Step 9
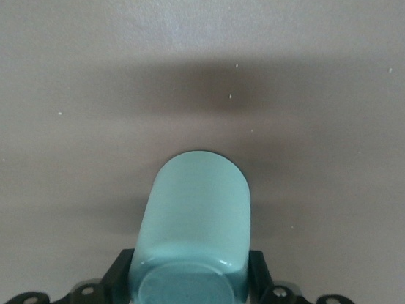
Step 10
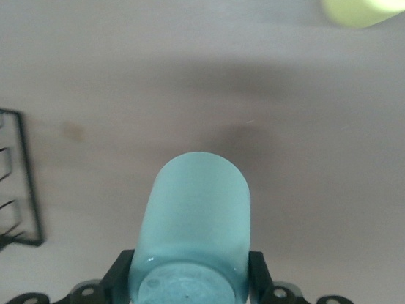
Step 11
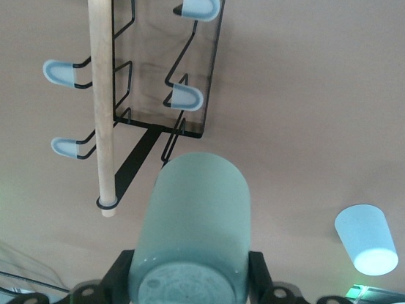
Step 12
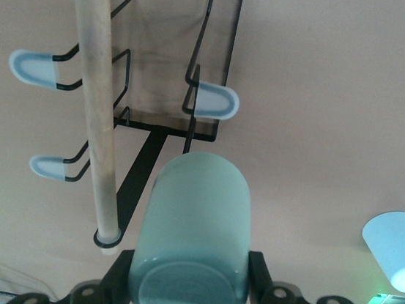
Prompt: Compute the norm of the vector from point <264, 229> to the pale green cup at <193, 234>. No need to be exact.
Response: roughly 320 mm

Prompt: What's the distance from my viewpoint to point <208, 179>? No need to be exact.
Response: It's about 169 mm away.

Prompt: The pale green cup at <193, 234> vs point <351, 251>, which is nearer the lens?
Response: The pale green cup at <193, 234>.

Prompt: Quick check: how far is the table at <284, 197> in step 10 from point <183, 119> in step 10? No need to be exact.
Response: About 167 mm apart.

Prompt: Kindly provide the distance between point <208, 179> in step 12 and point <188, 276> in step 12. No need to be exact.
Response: That's roughly 61 mm.

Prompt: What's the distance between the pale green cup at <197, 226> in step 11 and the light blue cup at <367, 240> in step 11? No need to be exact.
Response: Approximately 350 mm.

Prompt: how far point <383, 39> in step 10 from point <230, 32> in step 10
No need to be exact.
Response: approx 158 mm

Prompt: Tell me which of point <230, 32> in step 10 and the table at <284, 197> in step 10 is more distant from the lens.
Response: The table at <284, 197> in step 10.

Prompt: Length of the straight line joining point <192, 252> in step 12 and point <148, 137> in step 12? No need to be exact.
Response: It's about 212 mm.

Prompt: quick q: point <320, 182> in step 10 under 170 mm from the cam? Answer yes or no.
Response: No

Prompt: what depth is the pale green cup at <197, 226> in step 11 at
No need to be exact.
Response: Roughly 132 mm from the viewpoint.

